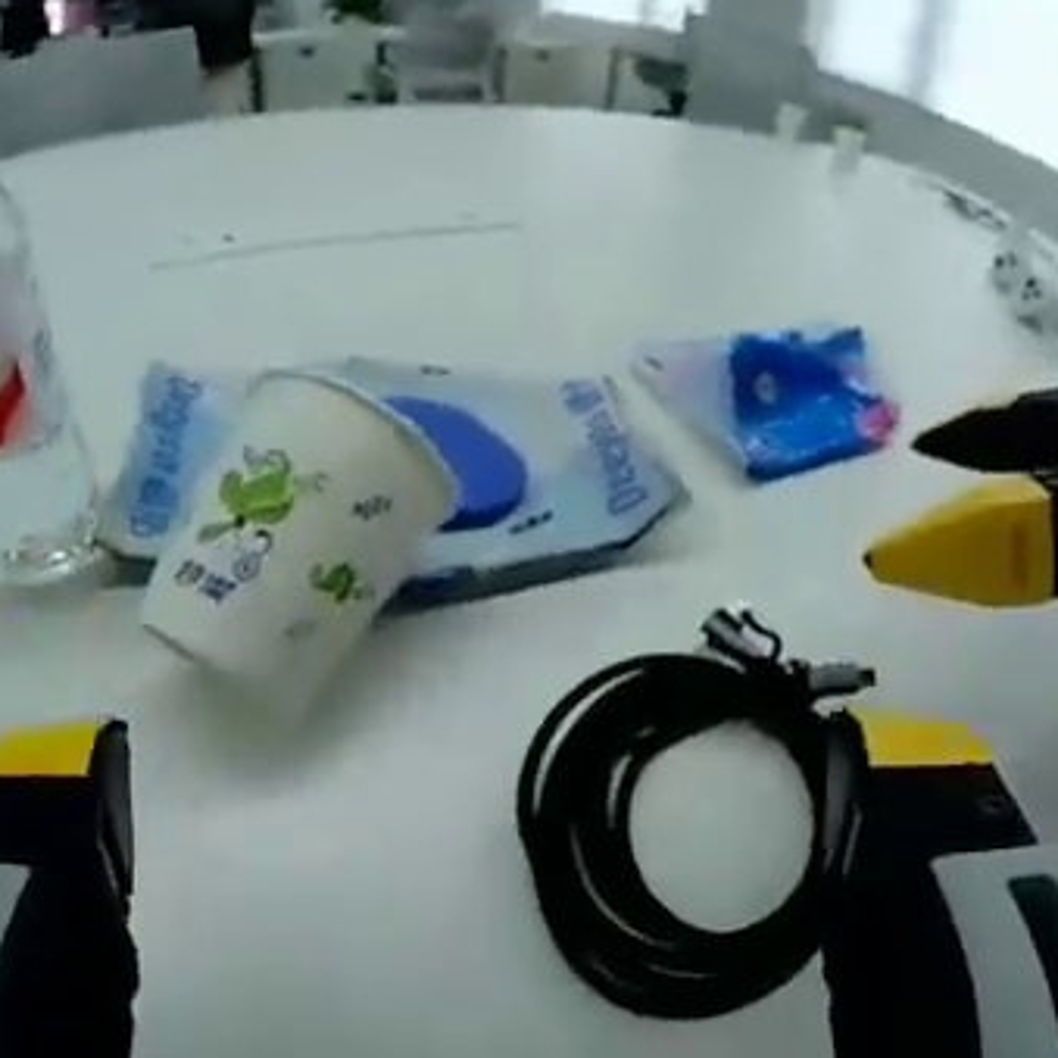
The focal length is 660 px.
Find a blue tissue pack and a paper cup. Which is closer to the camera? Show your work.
Blue tissue pack: pixel (784, 401), depth ≈ 32.4 cm
Paper cup: pixel (307, 525), depth ≈ 16.4 cm
Comparison: 16.4 < 32.4
Closer: paper cup
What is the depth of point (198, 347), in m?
0.35
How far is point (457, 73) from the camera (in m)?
2.84
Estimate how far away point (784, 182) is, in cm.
82.6
